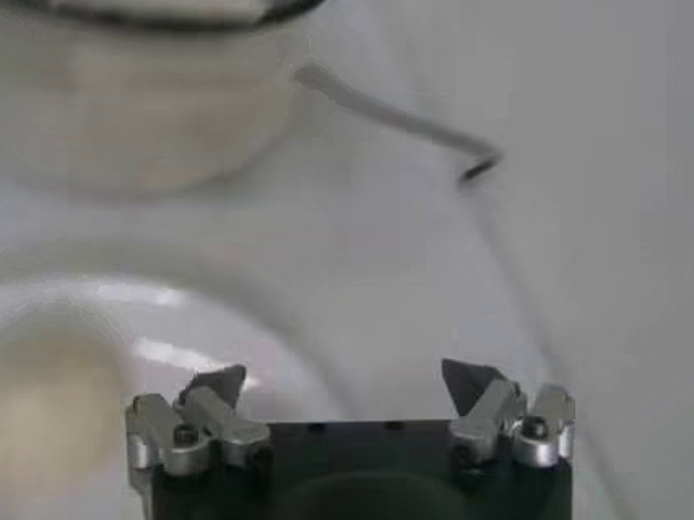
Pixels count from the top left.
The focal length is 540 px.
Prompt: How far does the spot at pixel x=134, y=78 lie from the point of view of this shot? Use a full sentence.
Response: Relative to the camera, the spot at pixel x=134, y=78 sits at a depth of 28.0 centimetres.

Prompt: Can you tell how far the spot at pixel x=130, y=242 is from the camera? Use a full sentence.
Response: From the lens, the spot at pixel x=130, y=242 is about 36.0 centimetres away.

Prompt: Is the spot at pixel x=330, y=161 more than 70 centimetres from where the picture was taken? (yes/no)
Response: No

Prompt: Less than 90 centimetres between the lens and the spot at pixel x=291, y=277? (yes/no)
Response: Yes

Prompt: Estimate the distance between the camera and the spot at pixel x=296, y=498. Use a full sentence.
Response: In camera coordinates, the spot at pixel x=296, y=498 has a depth of 13.5 centimetres.

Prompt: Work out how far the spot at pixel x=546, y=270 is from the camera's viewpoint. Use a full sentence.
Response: The spot at pixel x=546, y=270 is at a depth of 45.5 centimetres.

